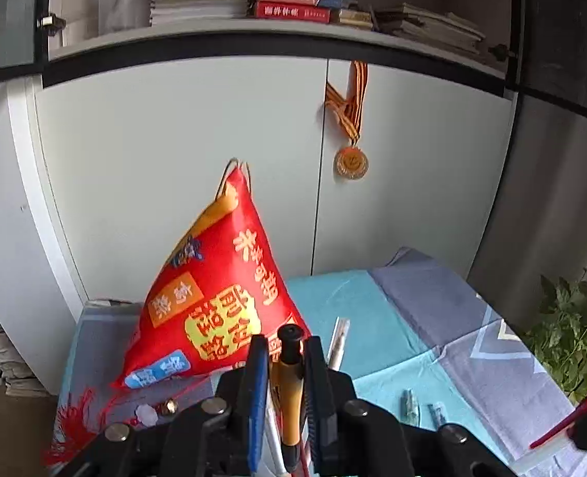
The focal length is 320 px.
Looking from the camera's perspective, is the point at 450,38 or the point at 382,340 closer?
the point at 382,340

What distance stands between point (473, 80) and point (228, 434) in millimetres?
816

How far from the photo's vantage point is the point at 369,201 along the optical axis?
2.192ft

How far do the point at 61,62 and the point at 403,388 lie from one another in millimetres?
704

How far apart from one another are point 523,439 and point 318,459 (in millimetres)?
332

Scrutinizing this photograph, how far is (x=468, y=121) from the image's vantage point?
2.055 ft

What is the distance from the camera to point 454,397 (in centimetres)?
28.2

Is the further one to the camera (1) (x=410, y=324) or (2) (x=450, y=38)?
(2) (x=450, y=38)

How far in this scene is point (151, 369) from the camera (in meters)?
0.223

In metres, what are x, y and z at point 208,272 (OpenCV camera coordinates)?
(-0.069, 0.027, 0.250)

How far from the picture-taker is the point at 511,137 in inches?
28.25

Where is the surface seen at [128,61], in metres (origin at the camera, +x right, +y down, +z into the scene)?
(-0.270, -0.301, 0.416)

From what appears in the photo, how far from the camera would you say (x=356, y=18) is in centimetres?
53.5

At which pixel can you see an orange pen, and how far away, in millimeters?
(288, 393), 111 millimeters

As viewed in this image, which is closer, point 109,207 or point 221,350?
point 221,350

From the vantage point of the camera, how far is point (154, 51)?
425 millimetres

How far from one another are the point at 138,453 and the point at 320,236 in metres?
0.636

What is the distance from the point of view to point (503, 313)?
800mm
